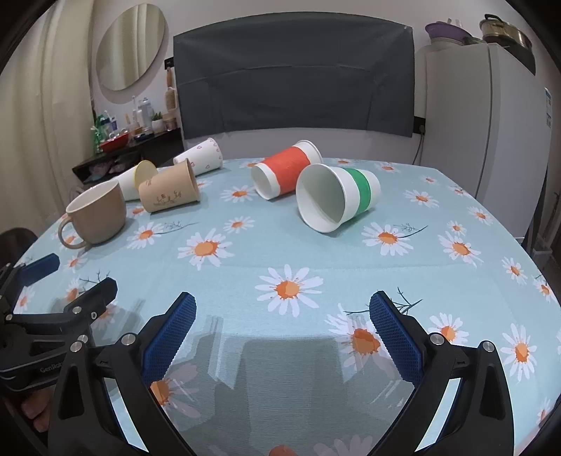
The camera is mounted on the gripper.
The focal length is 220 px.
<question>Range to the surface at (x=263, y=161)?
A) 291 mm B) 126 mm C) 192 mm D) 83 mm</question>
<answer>A</answer>
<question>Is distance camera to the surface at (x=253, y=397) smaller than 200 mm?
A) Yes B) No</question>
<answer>A</answer>
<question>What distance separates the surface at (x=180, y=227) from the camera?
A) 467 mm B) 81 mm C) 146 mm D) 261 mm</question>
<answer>D</answer>
